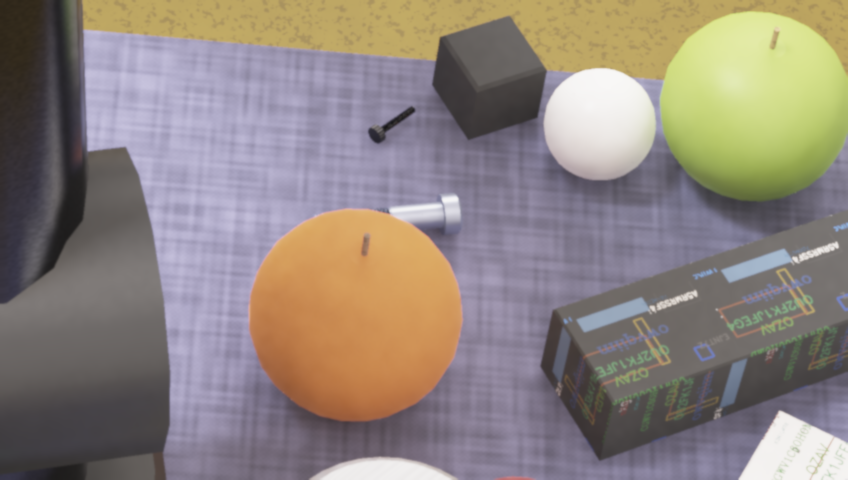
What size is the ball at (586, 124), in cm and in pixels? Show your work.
Actual size ≈ 4.2 cm
Opposite edges: (544, 124), (655, 124)
Size in pixels = 655 - 544 = 111 px
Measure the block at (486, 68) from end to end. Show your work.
Actual size ≈ 4.1 cm
Opposite edges: (473, 27), (505, 127)
Size in pixels = √((505 - 473)² + (127 - 27)²) = 105 px
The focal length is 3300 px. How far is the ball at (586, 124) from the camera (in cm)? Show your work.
Distance from the camera = focal length · actual size / size in pixels = 3300 · 4.2 / 111 = 124.9 cm
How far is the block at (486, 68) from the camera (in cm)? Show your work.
Distance from the camera = focal length · actual size / size in pixels = 3300 · 4.1 / 105 = 128.9 cm
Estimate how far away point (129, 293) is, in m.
1.009
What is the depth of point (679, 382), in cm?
116.7
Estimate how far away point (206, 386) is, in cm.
118.7
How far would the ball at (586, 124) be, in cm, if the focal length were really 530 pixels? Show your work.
Distance from the camera = focal length · actual size / size in pixels = 530 · 4.2 / 111 = 20.1 cm
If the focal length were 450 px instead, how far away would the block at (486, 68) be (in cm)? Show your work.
Distance from the camera = focal length · actual size / size in pixels = 450 · 4.1 / 105 = 17.6 cm
